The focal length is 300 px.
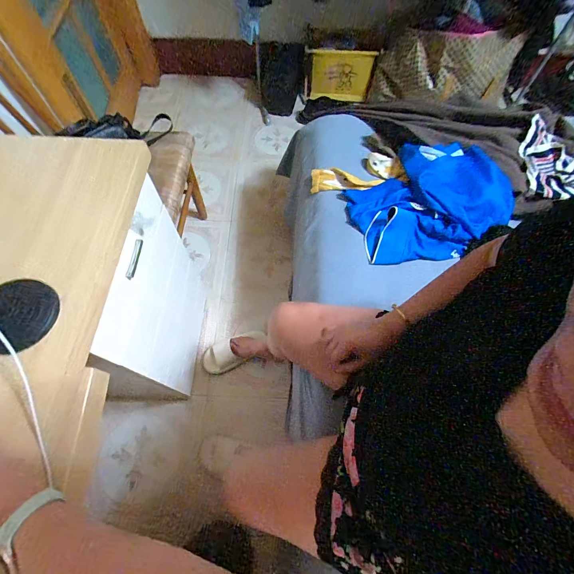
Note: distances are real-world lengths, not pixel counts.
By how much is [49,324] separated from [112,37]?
6.482 feet

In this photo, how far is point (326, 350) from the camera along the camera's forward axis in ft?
1.89

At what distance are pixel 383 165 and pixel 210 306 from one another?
0.80 metres

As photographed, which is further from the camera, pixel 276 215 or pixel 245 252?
pixel 276 215

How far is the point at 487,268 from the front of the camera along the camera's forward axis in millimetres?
488

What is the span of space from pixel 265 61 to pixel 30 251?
159.7 centimetres

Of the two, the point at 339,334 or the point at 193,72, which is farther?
the point at 193,72

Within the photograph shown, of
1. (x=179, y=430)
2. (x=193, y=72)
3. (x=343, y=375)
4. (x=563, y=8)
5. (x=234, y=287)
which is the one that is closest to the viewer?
(x=343, y=375)

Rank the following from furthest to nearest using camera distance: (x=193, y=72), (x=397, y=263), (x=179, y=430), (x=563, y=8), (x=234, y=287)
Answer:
(x=193, y=72) > (x=563, y=8) > (x=234, y=287) > (x=179, y=430) > (x=397, y=263)

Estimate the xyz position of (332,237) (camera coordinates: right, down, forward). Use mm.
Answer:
(123, -134, 802)

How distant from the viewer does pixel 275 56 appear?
5.084 feet

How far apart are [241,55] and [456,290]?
6.178ft

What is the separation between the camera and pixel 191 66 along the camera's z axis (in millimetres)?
1809

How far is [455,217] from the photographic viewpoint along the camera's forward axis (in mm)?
767

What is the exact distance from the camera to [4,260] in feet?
2.08

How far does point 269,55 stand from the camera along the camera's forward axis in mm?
1564

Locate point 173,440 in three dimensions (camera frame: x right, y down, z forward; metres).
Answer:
(-0.388, 0.524, 1.013)

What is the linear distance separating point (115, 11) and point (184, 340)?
169.3 cm

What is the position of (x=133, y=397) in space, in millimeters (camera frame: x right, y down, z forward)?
(-542, 391, 1050)

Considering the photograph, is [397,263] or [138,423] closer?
[397,263]

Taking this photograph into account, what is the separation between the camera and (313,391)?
65.5 cm

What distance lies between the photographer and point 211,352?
1.14 meters

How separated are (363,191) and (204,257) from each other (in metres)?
0.81
